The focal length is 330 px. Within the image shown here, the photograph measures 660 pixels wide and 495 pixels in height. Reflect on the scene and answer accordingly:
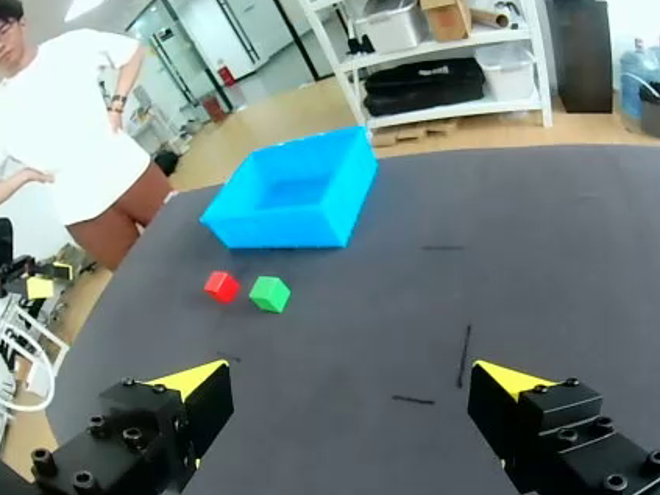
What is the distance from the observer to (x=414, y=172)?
1.462ft

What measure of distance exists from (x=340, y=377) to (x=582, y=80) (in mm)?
1913

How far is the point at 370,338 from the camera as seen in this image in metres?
0.307

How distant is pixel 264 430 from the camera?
0.286m

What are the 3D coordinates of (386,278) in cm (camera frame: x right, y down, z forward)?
(5.9, 3.3, 34.7)

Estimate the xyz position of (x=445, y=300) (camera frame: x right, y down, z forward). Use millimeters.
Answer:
(108, 50, 296)

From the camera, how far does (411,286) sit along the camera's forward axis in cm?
32.5

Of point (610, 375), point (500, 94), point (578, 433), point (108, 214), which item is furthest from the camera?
point (500, 94)

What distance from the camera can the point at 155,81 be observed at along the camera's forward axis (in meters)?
3.762

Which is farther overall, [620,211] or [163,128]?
[163,128]

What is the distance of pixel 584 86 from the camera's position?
4.052 ft

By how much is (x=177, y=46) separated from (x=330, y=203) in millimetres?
4796

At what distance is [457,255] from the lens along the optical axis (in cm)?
32.2

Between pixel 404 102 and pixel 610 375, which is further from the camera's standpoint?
pixel 404 102

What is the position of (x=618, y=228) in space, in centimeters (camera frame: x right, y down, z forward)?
(29.2, -2.1, 24.1)

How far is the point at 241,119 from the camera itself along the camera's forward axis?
12.147ft

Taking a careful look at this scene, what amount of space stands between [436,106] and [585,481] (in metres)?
1.955

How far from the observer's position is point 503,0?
4.230ft

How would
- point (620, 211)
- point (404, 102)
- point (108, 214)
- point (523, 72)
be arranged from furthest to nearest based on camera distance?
point (404, 102), point (523, 72), point (108, 214), point (620, 211)

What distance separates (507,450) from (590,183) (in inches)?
14.30

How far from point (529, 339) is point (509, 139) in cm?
159.3

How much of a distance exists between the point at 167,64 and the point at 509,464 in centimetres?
496.2
